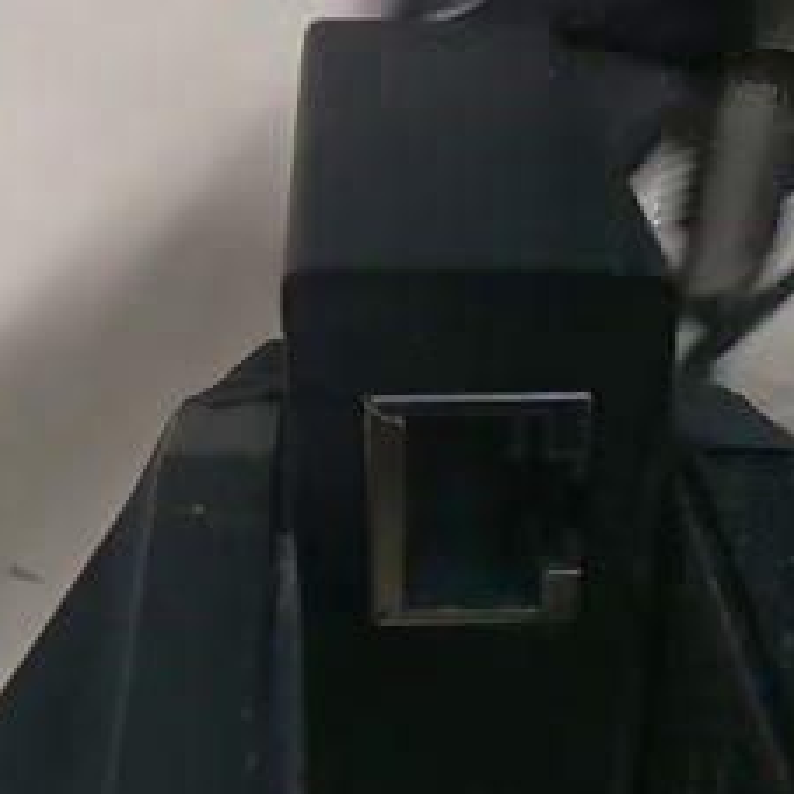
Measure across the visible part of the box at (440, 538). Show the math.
Real span ≈ 1.9 cm
Edges: (295, 538), (652, 538)
Span in the image = 652 - 295 = 357 px
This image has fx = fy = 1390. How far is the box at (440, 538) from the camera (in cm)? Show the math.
Distance from the camera = focal length * real span / span in the image = 1390 * 1.9 / 357 = 7.4 cm
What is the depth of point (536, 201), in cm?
7.8
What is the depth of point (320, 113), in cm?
9.1
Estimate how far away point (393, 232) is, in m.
0.074
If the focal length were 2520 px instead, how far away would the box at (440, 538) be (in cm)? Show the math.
Distance from the camera = focal length * real span / span in the image = 2520 * 1.9 / 357 = 13.4 cm
